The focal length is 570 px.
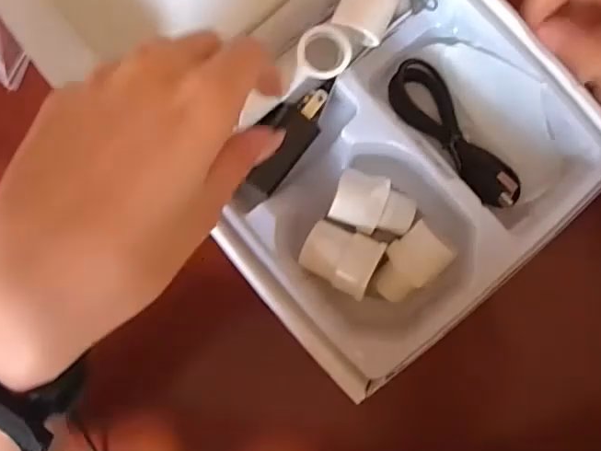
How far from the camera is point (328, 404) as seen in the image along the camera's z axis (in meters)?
0.320

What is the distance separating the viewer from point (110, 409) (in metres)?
0.326

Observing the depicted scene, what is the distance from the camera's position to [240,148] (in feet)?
0.659

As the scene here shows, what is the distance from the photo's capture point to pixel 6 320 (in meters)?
0.141

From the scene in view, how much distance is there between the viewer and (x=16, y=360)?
0.144 metres
